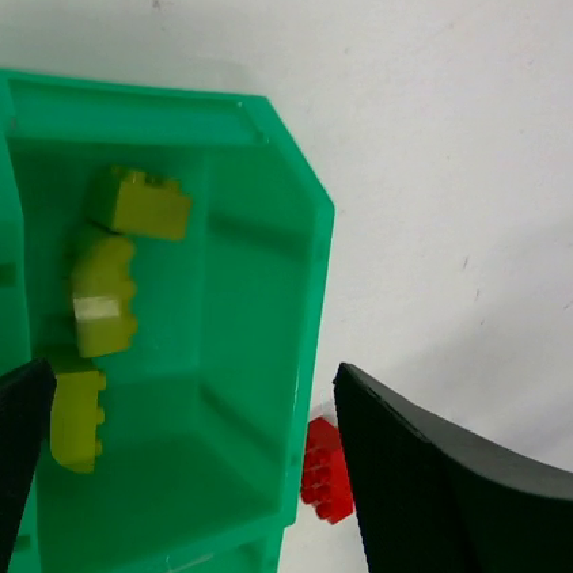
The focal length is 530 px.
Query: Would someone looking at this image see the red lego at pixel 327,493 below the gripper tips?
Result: Yes
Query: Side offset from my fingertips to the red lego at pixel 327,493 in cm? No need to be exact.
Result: 8 cm to the right
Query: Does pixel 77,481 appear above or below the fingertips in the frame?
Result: Below
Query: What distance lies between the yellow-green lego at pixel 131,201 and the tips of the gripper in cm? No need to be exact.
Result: Around 8 cm
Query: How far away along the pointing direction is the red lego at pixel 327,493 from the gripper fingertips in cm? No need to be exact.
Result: Around 4 cm
